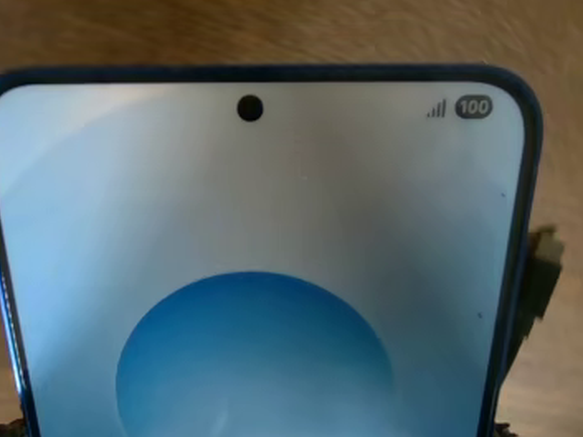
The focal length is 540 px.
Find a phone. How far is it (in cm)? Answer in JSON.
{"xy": [256, 218], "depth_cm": 7.5}
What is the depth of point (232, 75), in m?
0.070
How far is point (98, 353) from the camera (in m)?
0.082
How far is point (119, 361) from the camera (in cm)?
8.2
